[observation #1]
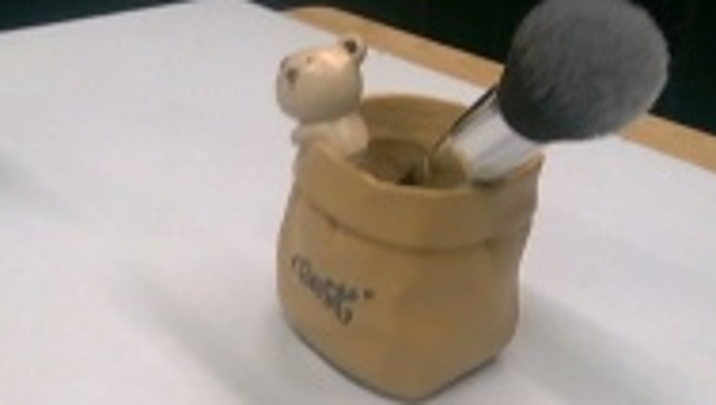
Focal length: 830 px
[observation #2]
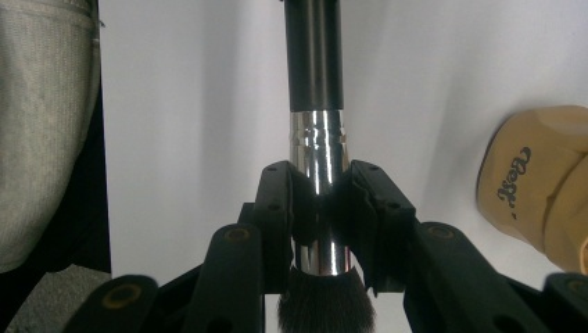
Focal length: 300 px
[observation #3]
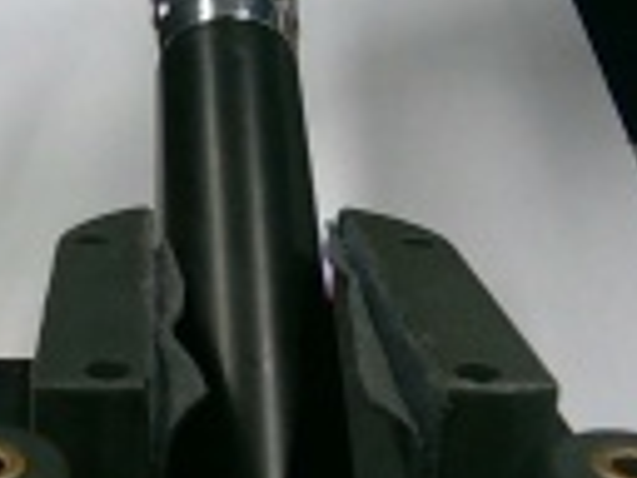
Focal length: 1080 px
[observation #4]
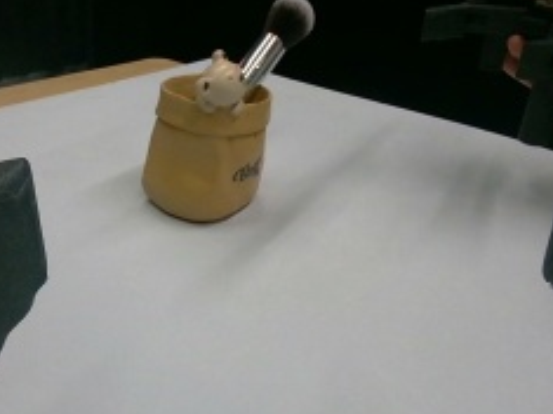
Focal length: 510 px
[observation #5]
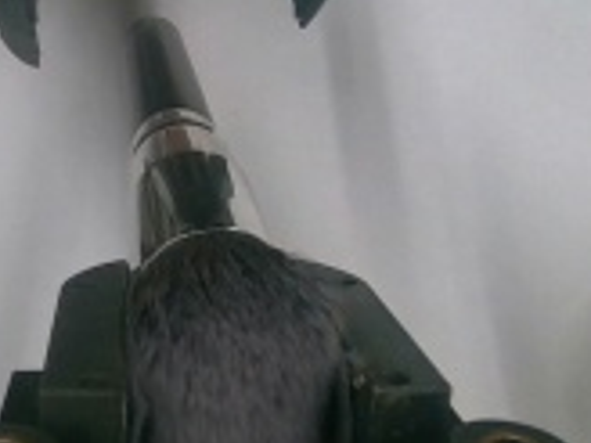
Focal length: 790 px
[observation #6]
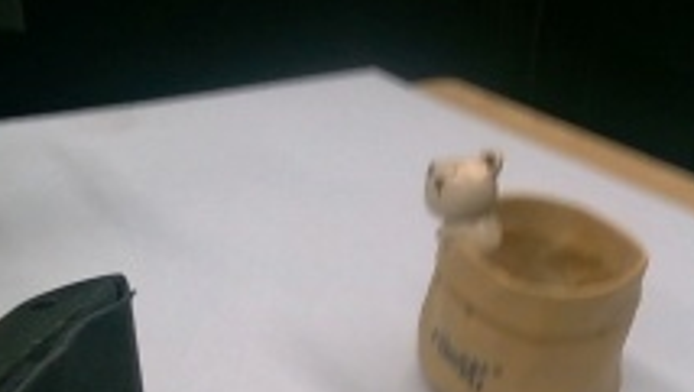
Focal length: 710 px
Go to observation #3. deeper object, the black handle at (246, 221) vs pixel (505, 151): pixel (505, 151)
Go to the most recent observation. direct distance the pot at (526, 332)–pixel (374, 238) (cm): 19.3
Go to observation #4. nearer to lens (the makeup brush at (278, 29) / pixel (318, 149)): makeup brush at (278, 29)
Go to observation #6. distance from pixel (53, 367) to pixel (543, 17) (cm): 162.5
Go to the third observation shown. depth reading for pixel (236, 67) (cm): 12.6
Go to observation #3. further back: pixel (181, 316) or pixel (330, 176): pixel (330, 176)
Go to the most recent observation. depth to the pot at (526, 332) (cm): 23.4
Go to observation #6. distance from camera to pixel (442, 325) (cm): 26.9
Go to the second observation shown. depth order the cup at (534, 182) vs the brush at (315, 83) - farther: cup
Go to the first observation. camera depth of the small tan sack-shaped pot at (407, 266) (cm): 24.3
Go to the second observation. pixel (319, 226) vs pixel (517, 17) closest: pixel (319, 226)
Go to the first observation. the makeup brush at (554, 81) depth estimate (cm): 19.3
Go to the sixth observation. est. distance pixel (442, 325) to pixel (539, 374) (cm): 4.4
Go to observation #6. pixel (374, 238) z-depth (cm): 42.1
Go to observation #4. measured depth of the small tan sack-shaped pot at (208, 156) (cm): 30.9
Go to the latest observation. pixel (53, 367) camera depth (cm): 7.0
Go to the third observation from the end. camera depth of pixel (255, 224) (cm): 34.2
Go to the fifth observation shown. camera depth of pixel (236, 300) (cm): 8.2
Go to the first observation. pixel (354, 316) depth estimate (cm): 25.9
